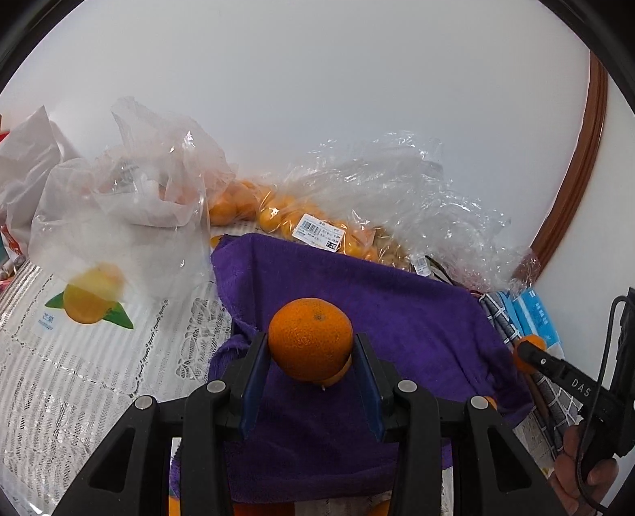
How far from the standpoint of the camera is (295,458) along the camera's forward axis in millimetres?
111

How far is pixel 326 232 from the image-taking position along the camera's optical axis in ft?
1.022

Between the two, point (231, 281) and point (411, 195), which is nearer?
point (231, 281)

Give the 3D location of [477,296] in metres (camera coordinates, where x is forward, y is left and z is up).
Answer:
(0.336, -0.256, -0.057)

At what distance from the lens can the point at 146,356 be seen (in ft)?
0.425

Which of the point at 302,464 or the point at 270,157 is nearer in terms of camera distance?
the point at 302,464

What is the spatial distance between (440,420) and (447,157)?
1.447 ft

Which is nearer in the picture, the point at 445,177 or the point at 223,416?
the point at 223,416

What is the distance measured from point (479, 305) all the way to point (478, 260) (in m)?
0.156

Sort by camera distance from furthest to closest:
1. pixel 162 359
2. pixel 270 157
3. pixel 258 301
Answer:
pixel 270 157
pixel 258 301
pixel 162 359

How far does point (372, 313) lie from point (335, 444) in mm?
149

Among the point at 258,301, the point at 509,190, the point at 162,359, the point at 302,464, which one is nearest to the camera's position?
the point at 302,464

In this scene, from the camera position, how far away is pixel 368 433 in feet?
0.460

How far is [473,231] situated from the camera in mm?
423

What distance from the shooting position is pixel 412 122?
343 millimetres

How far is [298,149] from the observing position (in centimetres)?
34.6

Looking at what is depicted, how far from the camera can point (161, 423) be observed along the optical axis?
5.6cm

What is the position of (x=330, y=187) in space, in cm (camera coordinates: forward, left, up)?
(35.6, -1.9, 10.4)

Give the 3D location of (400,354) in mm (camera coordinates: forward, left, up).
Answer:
(218, -80, -91)

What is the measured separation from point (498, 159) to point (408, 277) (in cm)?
36.4

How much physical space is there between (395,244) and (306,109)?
0.237 meters

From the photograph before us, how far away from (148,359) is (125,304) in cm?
5.5

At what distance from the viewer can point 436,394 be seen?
0.189 m
